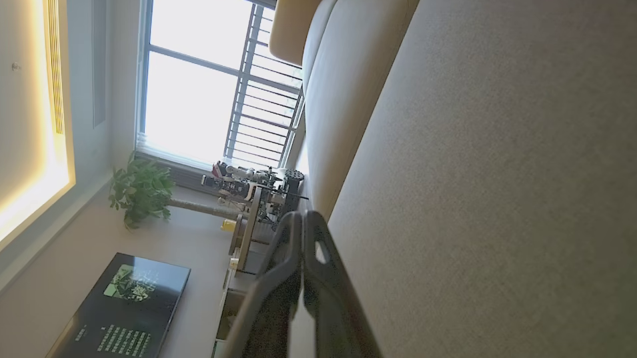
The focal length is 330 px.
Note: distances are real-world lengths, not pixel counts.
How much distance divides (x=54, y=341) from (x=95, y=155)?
2.14 meters

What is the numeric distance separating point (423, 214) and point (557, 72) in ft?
0.40

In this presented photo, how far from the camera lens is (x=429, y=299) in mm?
225

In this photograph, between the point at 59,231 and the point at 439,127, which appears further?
the point at 59,231

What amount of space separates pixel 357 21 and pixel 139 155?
4.04 m

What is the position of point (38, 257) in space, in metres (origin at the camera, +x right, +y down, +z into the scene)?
(-2.598, 0.728, 2.817)

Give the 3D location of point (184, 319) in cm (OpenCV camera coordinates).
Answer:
(-116.5, 122.6, 273.6)

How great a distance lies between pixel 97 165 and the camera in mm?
3759

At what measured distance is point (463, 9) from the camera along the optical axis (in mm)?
274

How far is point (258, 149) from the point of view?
446.4 cm

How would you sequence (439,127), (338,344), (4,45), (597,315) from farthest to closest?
1. (4,45)
2. (439,127)
3. (597,315)
4. (338,344)

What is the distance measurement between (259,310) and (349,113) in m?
0.66

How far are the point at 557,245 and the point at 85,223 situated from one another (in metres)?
4.09

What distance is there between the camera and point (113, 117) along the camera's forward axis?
384.0 cm

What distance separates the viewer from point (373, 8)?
759 millimetres

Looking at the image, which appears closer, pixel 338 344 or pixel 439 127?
pixel 338 344

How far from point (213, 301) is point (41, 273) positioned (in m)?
1.54

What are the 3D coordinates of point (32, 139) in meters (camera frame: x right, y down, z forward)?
(-2.467, -0.344, 2.658)

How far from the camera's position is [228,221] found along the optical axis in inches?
136.49

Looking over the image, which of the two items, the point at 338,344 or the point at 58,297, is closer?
the point at 338,344

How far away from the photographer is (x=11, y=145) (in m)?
2.42

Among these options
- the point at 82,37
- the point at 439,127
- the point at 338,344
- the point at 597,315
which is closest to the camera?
the point at 338,344

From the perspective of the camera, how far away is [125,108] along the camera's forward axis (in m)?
3.80
